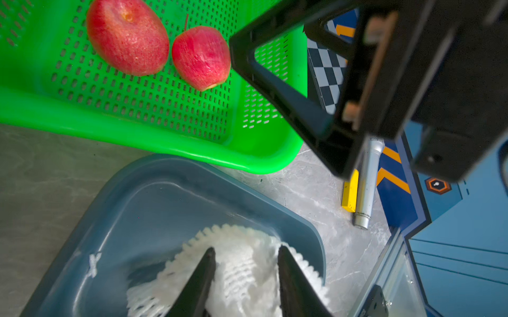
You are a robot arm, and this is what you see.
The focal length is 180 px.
[request] Seen from the camera, to align the gripper with the bare red apple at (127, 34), should I move the bare red apple right or left?
a) right
b) left
[reply] a
[request] To widen the gap between the bare red apple and the yellow block at (350, 192) by nudging only the yellow block at (350, 192), which side of the yellow block at (350, 192) do you touch, right or left, in the camera's view?
a) right
b) left
[reply] b
[request] Looking from the bottom of the picture upward, is the yellow block at (350, 192) seen earlier than the bare red apple?
a) yes
b) no
[reply] a
[request] Would the yellow block at (350, 192) have a bigger row number than the bare red apple in an image array where row 0 is the top?
a) yes
b) no
[reply] a
[request] Suppose a depth sensor read the yellow block at (350, 192) as exactly as far away as the bare red apple, and the reading for the bare red apple was accurate. Was the reading for the yellow block at (350, 192) too high or too low?
a) too high
b) too low
[reply] b
[request] If a sensor reports each object's distance from the lens in meters, which reading would be higher, the yellow block at (350, 192) or the bare red apple?
a) the yellow block
b) the bare red apple
[reply] a
